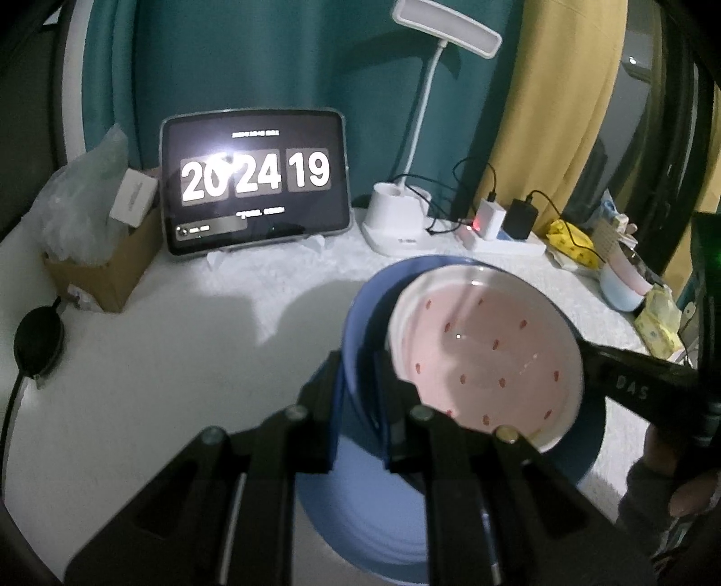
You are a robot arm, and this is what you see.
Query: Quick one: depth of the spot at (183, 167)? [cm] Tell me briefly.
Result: The estimated depth of the spot at (183, 167) from the camera is 25.3 centimetres.
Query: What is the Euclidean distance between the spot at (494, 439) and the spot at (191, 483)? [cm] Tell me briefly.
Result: The real-world distance between the spot at (494, 439) and the spot at (191, 483) is approximately 8.4 centimetres.
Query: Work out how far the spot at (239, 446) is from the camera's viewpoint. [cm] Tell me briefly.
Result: From the lens, the spot at (239, 446) is about 6.8 centimetres away.
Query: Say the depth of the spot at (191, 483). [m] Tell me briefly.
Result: The spot at (191, 483) appears at a camera distance of 0.049 metres.
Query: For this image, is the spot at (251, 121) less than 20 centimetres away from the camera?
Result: No.
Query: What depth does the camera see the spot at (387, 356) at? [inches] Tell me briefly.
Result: The camera sees the spot at (387, 356) at a depth of 4.5 inches.
